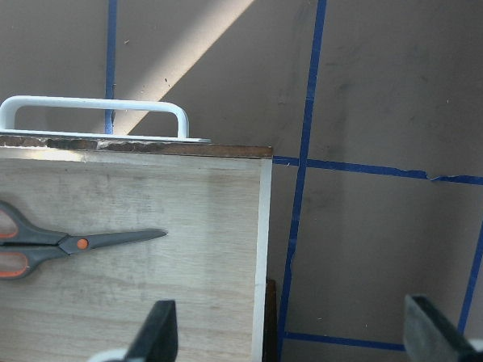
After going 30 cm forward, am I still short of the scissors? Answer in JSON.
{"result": false}
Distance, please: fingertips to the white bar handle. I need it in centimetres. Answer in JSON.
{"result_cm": 30.0}
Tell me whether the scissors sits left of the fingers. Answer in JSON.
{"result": true}
